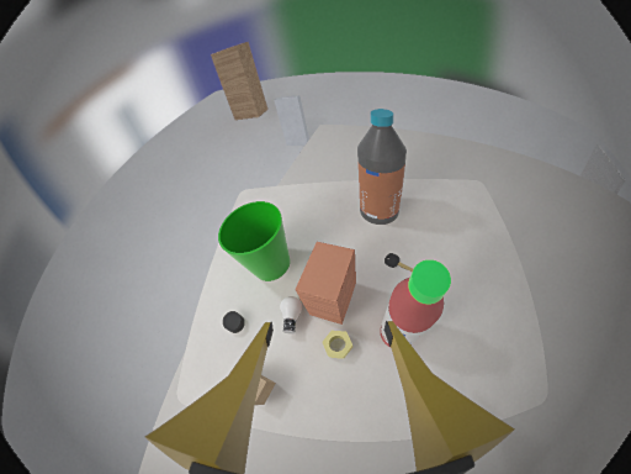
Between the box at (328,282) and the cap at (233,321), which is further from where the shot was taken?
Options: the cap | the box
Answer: the cap
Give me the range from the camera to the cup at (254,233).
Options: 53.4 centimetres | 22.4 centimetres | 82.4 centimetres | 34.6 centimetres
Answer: 34.6 centimetres
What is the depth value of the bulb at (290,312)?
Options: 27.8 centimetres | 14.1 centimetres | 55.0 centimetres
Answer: 27.8 centimetres
